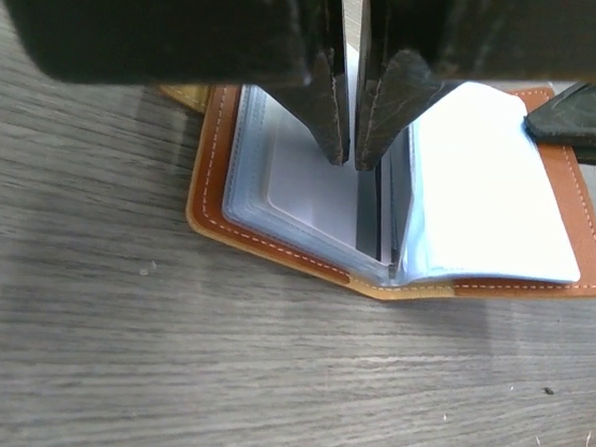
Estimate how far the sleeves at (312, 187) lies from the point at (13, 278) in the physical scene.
roughly 7.7 centimeters

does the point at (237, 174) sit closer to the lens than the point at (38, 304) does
no

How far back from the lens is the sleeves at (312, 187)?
roughly 14.0 centimeters

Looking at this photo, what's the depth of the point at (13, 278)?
roughly 10.3 centimeters

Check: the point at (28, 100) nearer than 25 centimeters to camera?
yes

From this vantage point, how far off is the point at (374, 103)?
roughly 8.8 centimeters

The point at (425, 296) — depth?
roughly 16.2 centimeters

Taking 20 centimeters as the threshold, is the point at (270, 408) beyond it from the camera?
no

